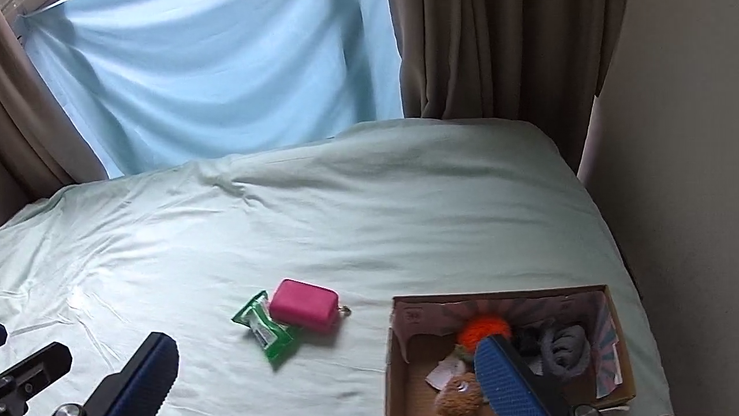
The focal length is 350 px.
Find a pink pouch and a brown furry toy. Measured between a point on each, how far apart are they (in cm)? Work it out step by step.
Pink pouch: at (301, 304), depth ≈ 53.4 cm
Brown furry toy: at (462, 398), depth ≈ 34.1 cm
Gap in the image plane ≈ 20.2 cm
Depth gap = 53.4 - 34.1 = 19.3 cm
Total distance = sqrt(gap in the image plane^2 + depth gap^2) = sqrt(20.2^2 + 19.3^2) = 27.9 cm
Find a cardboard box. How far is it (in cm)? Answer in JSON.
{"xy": [424, 322], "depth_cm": 46.4}
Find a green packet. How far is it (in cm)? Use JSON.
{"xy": [272, 335], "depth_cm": 52.6}
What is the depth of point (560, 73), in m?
0.703
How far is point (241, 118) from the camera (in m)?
1.097
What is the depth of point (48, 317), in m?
0.674
